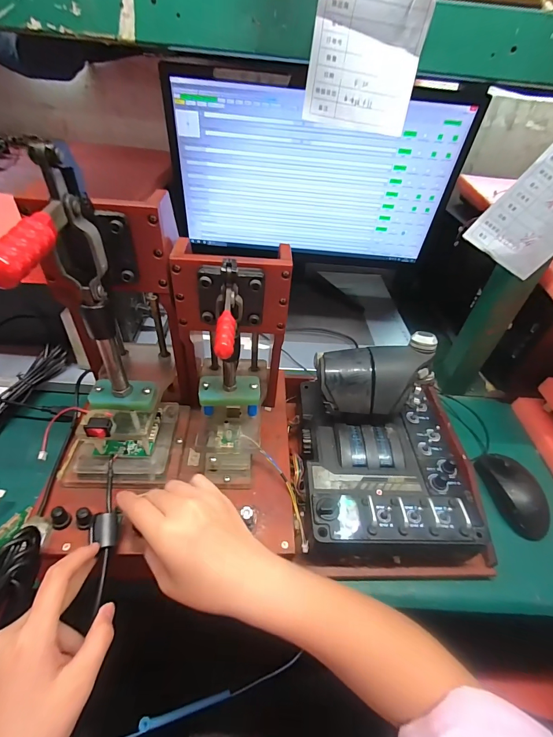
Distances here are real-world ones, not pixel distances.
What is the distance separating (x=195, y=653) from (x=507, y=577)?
0.543m

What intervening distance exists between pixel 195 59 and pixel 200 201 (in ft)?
0.656

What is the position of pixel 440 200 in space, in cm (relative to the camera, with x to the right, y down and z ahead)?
(29.8, -30.5, 62.4)

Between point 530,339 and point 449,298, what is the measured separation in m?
0.245

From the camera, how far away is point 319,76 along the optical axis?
0.339 m

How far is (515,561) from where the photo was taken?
404 mm

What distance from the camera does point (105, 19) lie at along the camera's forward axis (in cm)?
32.5

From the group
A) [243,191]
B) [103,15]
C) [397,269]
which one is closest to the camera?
[103,15]

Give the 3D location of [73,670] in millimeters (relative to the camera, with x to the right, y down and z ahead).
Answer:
(-135, 201, 228)

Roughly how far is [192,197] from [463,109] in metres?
0.467

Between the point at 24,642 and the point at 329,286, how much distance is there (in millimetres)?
702

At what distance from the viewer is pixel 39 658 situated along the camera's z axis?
0.218 meters

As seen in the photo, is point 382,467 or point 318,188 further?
point 318,188

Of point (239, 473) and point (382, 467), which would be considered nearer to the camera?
point (239, 473)

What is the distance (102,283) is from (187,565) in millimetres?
228

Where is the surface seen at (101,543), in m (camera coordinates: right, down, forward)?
(-0.149, 0.149, 0.292)

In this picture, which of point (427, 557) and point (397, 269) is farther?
point (397, 269)

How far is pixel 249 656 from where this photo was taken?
2.133ft

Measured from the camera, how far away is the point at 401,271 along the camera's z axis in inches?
32.48

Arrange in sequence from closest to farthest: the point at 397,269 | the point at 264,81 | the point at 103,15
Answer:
the point at 103,15, the point at 264,81, the point at 397,269

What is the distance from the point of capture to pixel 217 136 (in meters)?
0.573

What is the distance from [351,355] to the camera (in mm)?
434

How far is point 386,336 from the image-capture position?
65.6 cm
